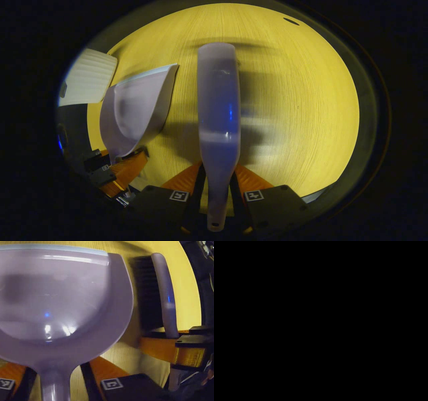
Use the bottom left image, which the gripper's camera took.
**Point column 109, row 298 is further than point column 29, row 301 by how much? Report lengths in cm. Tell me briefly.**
It's 4.6 centimeters farther away.

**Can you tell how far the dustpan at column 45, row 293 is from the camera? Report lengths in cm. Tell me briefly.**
Estimated at 14.1 centimeters.

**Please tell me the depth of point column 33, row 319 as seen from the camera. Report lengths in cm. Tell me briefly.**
That's 13.6 centimeters.

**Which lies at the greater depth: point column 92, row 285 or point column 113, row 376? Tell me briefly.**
Point column 92, row 285 is farther.

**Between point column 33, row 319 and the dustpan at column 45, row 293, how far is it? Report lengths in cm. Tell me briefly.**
Around 4.0 centimeters.

